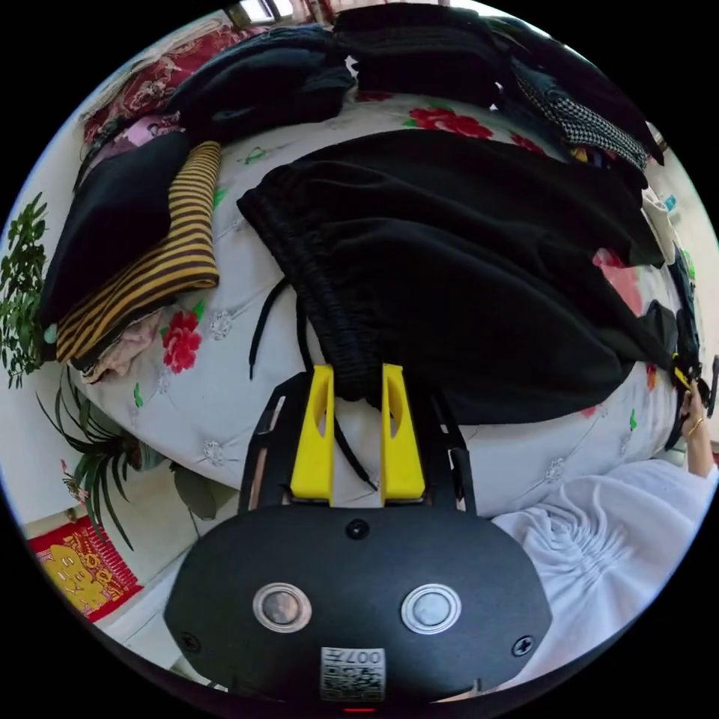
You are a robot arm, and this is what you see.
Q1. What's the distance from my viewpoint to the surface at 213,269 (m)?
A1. It's about 0.192 m away.

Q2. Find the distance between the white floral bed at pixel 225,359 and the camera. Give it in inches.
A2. Somewhere near 8.0 in.

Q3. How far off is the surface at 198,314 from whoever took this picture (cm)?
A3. I'd estimate 21.1 cm.

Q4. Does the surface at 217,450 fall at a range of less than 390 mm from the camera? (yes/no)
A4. yes

